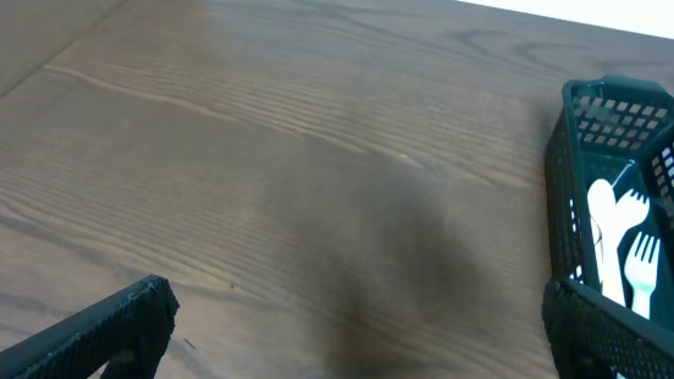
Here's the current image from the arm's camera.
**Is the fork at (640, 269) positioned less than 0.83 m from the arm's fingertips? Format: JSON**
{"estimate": true}

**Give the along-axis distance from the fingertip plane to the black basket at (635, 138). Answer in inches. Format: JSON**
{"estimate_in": 12.2}

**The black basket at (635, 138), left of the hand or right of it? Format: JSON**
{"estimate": "right"}

